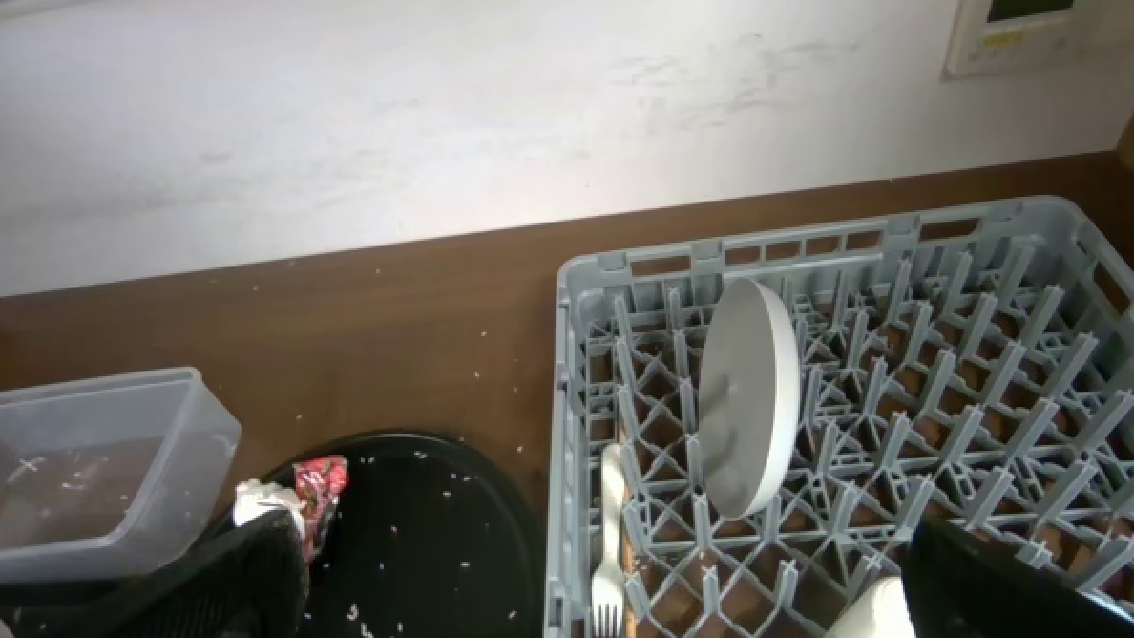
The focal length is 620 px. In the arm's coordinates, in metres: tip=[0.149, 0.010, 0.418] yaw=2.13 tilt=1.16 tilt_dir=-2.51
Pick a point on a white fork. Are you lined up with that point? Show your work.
White fork: pixel (608, 577)
Spot straight below the gripper: below the picture
Gap right in the picture: about -0.061 m
Gap up in the picture: about 0.138 m
Picture right, in the arm's axes = (cos(yaw), sin(yaw)) = (cos(2.13), sin(2.13)) = (-0.531, 0.848)
Picture up, in the arm's axes = (-sin(yaw), cos(yaw)) = (-0.848, -0.531)
Move = gap right * picture right + gap up * picture up = -0.061 * (-0.531, 0.848) + 0.138 * (-0.848, -0.531) = (-0.085, -0.125) m
Target = tip + move = (0.149, 0.010) + (-0.085, -0.125) = (0.064, -0.115) m
Distance to move = sqrt((-0.085)^2 + (-0.125)^2) = 0.151 m
Lined up (within 0.02 m)? 0.151 >= 0.02, so no
